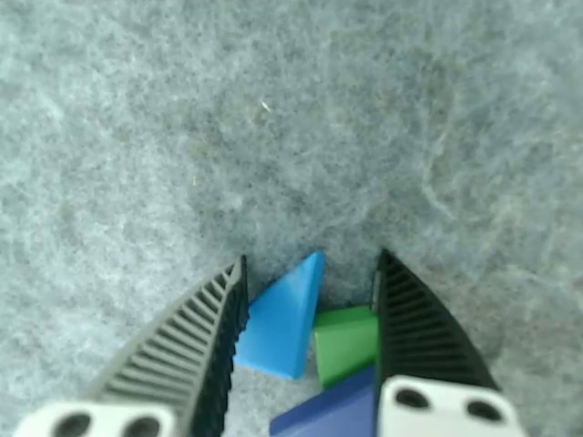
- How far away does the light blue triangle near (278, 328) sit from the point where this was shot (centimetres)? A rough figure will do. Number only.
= 12
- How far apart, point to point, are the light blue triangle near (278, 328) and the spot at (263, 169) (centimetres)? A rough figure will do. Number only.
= 4
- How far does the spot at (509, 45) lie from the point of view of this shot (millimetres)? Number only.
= 98
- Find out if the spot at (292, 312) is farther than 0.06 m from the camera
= Yes
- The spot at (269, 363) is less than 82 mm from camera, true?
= No
